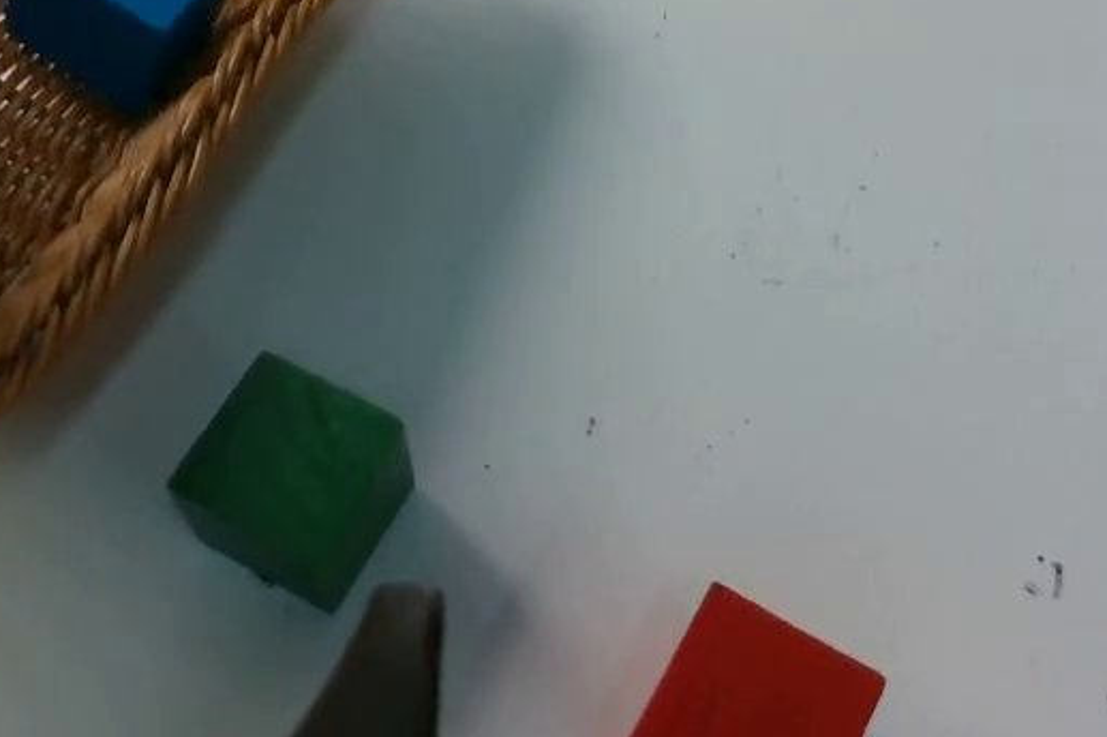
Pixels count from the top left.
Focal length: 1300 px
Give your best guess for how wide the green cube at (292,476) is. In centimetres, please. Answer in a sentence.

The physical width of the green cube at (292,476) comes out to 6.4 cm.

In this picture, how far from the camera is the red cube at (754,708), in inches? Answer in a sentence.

The red cube at (754,708) has a depth from the camera of 12.9 in.

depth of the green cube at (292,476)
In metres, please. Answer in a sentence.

From where the picture was taken, the green cube at (292,476) is about 0.361 m away.

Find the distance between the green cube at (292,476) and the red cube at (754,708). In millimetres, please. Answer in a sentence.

Measured point to point, the green cube at (292,476) and the red cube at (754,708) are 135 mm apart.

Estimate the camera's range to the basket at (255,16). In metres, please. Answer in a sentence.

The z-distance from the camera to the basket at (255,16) is 0.410 m.

